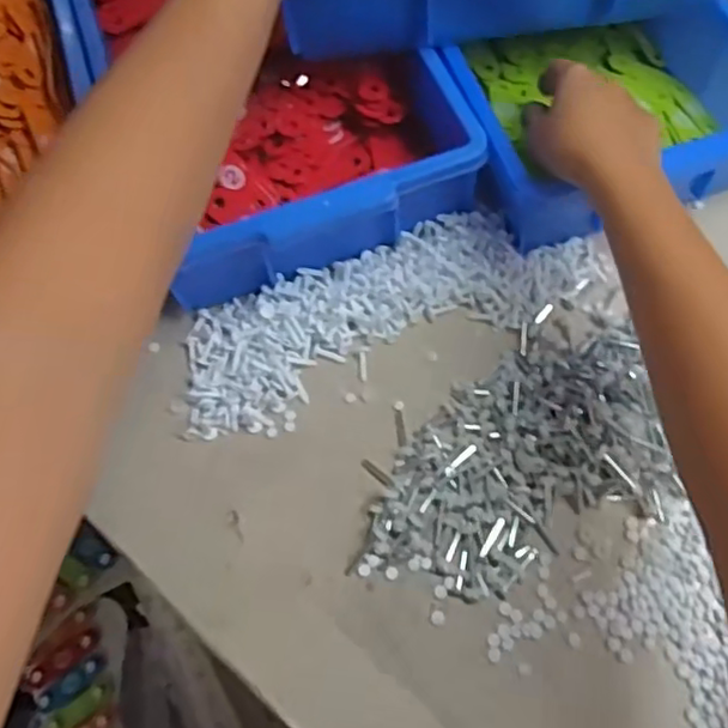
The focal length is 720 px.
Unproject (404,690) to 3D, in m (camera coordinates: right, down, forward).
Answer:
(0.027, 0.181, 0.454)

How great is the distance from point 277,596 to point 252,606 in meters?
0.01

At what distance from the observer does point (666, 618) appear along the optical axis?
17.82 inches

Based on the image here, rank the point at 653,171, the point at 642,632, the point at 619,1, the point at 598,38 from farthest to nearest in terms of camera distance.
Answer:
the point at 598,38 > the point at 619,1 > the point at 642,632 > the point at 653,171

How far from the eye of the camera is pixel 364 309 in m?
0.53

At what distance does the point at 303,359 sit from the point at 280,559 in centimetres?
13.0

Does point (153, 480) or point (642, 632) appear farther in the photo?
point (153, 480)

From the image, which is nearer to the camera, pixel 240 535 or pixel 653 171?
pixel 653 171

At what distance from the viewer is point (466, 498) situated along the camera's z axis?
486 mm

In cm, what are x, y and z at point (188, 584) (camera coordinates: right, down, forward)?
(-10.1, 12.7, 48.2)

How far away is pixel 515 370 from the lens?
20.22 inches

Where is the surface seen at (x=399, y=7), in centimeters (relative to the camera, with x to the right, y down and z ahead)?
(2.5, -25.0, 47.3)

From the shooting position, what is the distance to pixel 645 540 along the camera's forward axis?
1.540ft

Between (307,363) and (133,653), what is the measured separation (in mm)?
549

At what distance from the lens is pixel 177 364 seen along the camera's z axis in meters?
0.54

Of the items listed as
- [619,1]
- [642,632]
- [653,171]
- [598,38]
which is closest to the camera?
[653,171]

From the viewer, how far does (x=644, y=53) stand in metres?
0.61

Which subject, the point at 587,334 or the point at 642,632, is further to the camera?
the point at 587,334

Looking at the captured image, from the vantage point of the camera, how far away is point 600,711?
439 mm

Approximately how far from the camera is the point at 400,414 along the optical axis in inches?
20.27

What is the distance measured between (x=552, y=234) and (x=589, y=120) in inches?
5.24

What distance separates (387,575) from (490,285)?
210mm

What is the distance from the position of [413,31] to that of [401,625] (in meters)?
0.40
